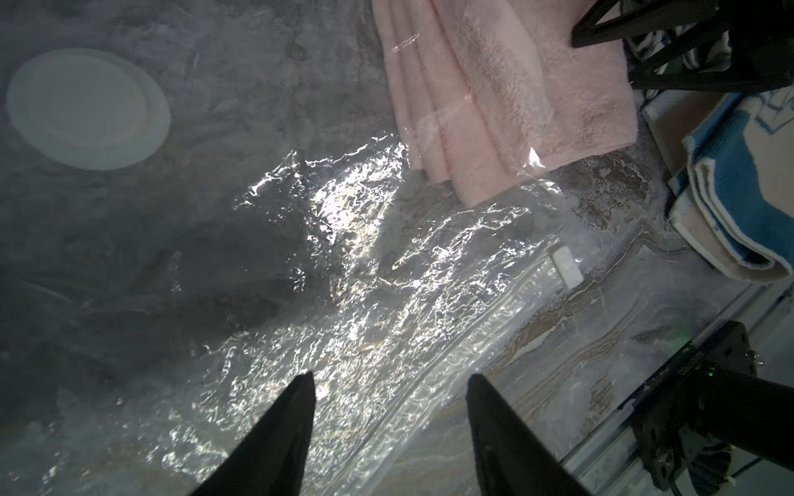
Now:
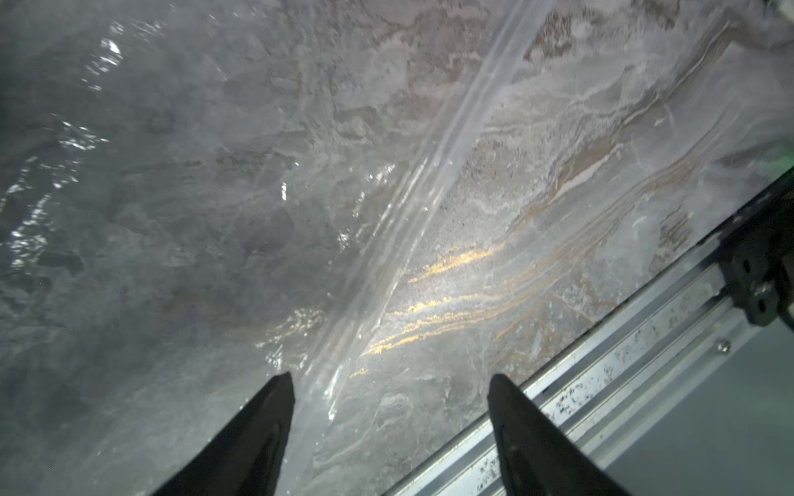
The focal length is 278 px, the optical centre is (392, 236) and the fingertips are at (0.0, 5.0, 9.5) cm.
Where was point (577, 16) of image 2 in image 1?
[539, 210]
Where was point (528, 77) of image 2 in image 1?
[499, 255]
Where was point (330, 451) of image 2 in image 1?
out of view
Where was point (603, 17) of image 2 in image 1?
[558, 213]
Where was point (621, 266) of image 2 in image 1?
[559, 427]
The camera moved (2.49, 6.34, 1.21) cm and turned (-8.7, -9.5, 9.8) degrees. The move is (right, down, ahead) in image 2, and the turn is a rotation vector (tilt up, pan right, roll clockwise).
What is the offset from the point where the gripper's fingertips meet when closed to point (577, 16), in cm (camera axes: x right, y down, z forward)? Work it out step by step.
In image 1: (539, 210)
Lens distortion: small, but non-square pixels can throw off triangulation
Depth by eye ~ 18.9 cm
Right of the camera ~ 12.7 cm
Down from the camera ~ -14.1 cm
From the fingertips = (right, down, depth) - fingertips = (12.7, -14.1, 18.9) - (0.0, 5.0, 9.5) = (12.7, -19.1, 9.4) cm
Between the fingers? no
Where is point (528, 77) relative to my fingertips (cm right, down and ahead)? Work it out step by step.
In image 1: (499, 255)
Lens distortion: small, but non-square pixels can throw off triangulation
Depth by eye ~ 18.4 cm
Right of the camera ~ 9.0 cm
Down from the camera ~ -9.9 cm
From the fingertips = (right, down, depth) - fingertips = (9.0, -9.9, 18.4) - (0.0, 5.0, 9.5) = (9.0, -14.9, 8.9) cm
Between the fingers? no
